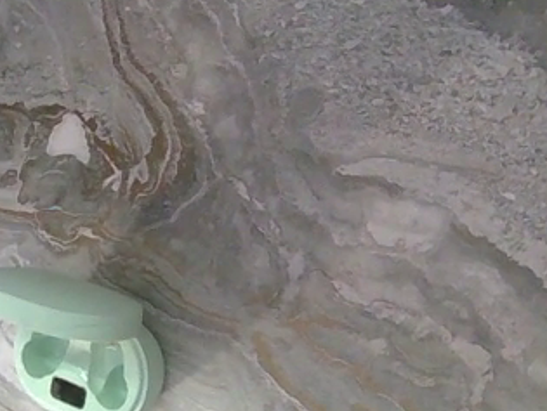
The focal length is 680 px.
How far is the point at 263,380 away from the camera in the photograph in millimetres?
222

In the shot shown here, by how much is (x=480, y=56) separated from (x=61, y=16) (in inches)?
6.26

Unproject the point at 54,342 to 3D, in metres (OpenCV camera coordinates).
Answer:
(-0.078, 0.049, 0.238)

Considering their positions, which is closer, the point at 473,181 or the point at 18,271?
the point at 473,181

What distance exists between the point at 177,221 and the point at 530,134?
4.64 inches

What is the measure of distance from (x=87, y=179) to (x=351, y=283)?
0.110m

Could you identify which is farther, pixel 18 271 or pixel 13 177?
pixel 13 177

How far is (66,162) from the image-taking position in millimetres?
260

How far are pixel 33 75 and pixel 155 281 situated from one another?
0.099m

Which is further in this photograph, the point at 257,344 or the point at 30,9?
the point at 30,9

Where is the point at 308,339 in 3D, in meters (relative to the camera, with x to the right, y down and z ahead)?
(0.011, 0.043, 0.216)

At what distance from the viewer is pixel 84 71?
25.9cm

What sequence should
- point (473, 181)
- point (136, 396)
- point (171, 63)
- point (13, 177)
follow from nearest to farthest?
point (473, 181) → point (136, 396) → point (171, 63) → point (13, 177)

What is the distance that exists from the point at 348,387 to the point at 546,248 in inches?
2.83

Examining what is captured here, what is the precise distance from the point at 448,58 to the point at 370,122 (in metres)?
0.029

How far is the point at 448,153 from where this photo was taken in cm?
20.1

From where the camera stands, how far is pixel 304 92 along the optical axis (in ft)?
0.725

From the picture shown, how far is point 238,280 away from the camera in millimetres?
227

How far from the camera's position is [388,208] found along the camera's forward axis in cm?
20.8

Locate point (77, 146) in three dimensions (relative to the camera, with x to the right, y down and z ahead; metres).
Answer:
(-0.075, -0.022, 0.258)

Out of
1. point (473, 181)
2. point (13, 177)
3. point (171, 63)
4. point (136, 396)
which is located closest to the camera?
point (473, 181)

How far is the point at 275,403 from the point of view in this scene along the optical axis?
0.220 metres

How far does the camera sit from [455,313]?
0.198 m
